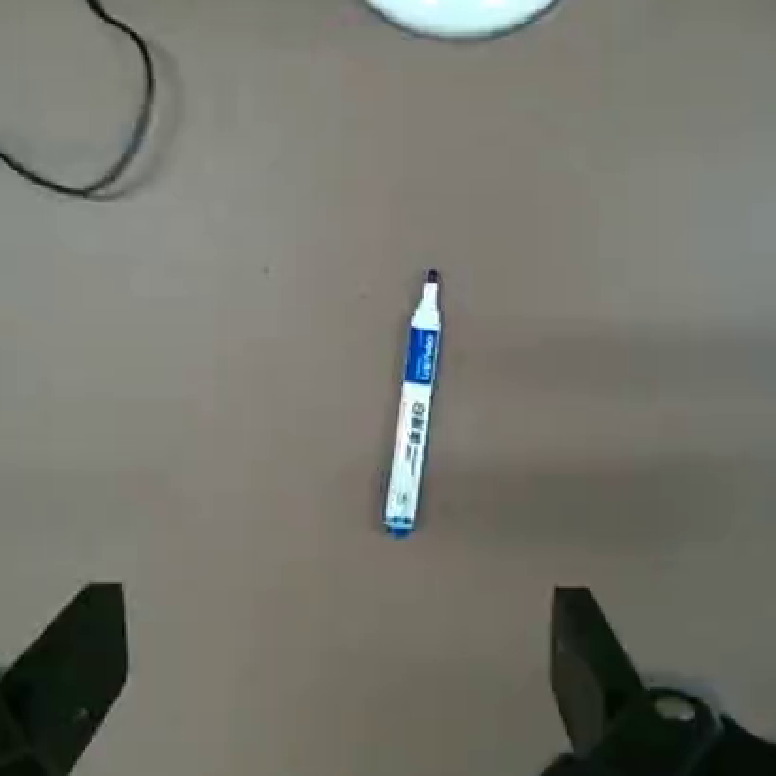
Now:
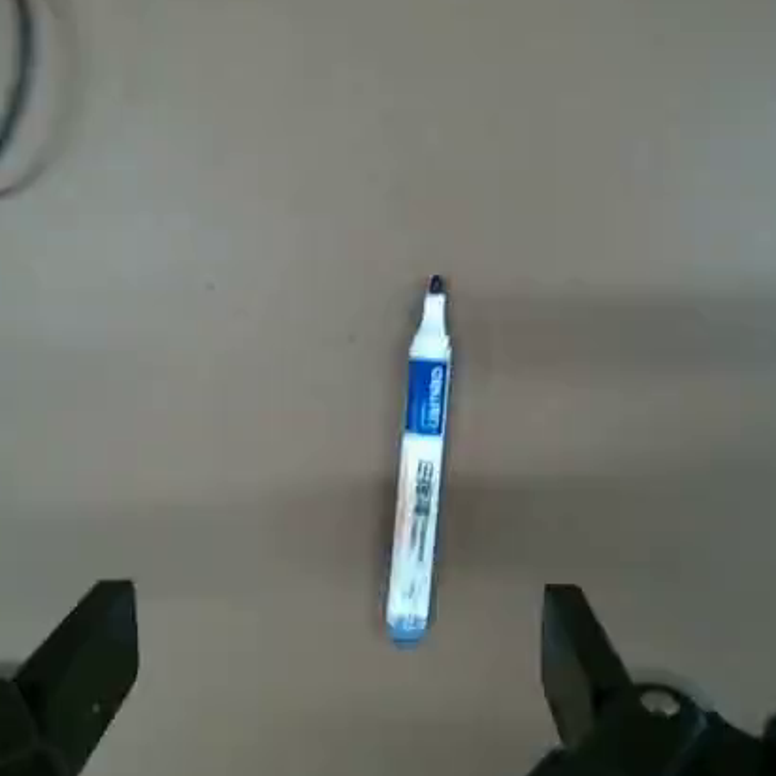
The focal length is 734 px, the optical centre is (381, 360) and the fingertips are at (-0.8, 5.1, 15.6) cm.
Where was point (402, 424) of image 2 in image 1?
[402, 375]
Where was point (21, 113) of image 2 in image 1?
[143, 136]
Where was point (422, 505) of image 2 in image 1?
[415, 434]
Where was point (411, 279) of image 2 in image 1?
[414, 272]
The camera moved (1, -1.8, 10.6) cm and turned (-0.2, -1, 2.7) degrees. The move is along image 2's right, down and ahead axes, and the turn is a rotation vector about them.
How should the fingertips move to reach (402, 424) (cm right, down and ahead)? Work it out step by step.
Same point in image 1: (402, 375)
Lens distortion: small
With the camera's turn undone = (402, 375) rotated by (0.2, 1, -2.7) degrees = (415, 371)
Shift in y = 371 - 424 = -53 px
Pixels from centre = 371 - 360 = 11 px
Depth = (focal length * move down - pixels from centre * move ahead) / shift = (734 * (-1.8) - 11 * 10.6) / (-53) = (-1321.2 - 116.6) / (-53) = -1437.8 / (-53) = 27.1 cm
Right of the camera = (x - centre x) * depth / focal length = (402 - 381) * 27.1 / 734 = 0.8 cm
Down from the camera = (y - centre y) * depth / focal length = (424 - 360) * 27.1 / 734 = 2.4 cm
From the fingertips = (right, down, depth) - fingertips = (0.8, 2.4, 27.1) - (-0.8, 5.1, 15.6) = (1.6, -2.7, 11.5) cm
Would the fingertips close on that exact spot? no
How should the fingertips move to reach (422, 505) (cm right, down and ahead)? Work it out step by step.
Same point in image 1: (415, 434)
Lens distortion: small
With the camera's turn undone = (415, 434) rotated by (0.2, 1, -2.7) degrees = (431, 429)
Shift in y = 429 - 505 = -76 px
Pixels from centre = 429 - 360 = 69 px
Depth = (focal length * move down - pixels from centre * move ahead) / shift = (734 * (-1.8) - 69 * 10.6) / (-76) = (-1321.2 - 731.4) / (-76) = -2052.6 / (-76) = 27.0 cm
Right of the camera = (x - centre x) * depth / focal length = (422 - 381) * 27.0 / 734 = 1.5 cm
Down from the camera = (y - centre y) * depth / focal length = (505 - 360) * 27.0 / 734 = 5.3 cm
From the fingertips = (right, down, depth) - fingertips = (1.5, 5.3, 27.0) - (-0.8, 5.1, 15.6) = (2.3, 0.2, 11.4) cm
Would the fingertips close on that exact spot? no
